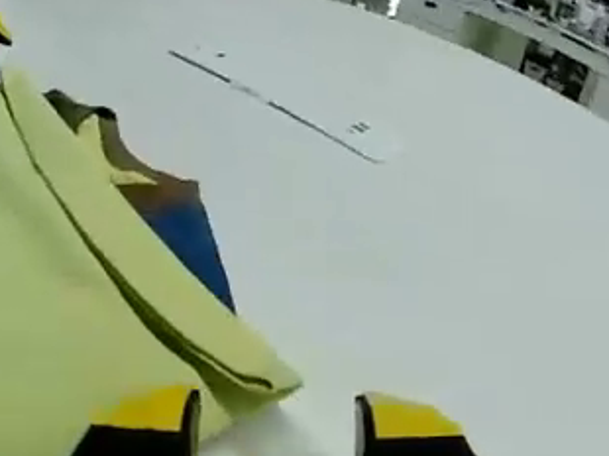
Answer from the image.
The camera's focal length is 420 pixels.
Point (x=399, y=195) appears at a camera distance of 27.7 centimeters.
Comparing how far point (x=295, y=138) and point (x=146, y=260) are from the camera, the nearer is point (x=146, y=260).
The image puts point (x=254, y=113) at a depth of 33.5 centimeters.
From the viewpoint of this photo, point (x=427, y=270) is 22.4 centimeters away.
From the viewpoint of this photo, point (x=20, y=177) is 20.5 centimeters away.
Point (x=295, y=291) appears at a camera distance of 19.5 centimeters.
